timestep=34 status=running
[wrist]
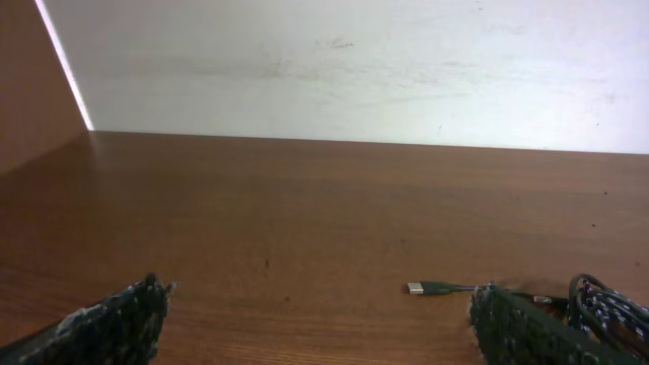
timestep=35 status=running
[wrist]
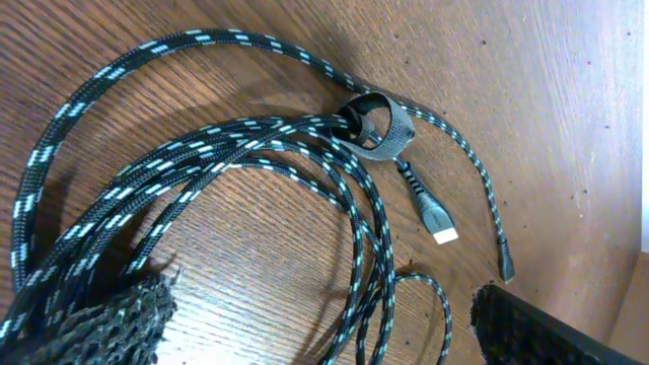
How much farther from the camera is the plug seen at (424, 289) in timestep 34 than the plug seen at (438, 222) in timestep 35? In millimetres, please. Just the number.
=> 147
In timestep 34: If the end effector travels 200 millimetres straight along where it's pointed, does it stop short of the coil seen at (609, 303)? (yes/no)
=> no
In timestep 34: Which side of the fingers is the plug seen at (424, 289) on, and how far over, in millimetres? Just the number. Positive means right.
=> 97
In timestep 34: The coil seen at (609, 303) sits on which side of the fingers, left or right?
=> right
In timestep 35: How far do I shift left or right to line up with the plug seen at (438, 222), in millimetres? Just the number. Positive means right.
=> 59
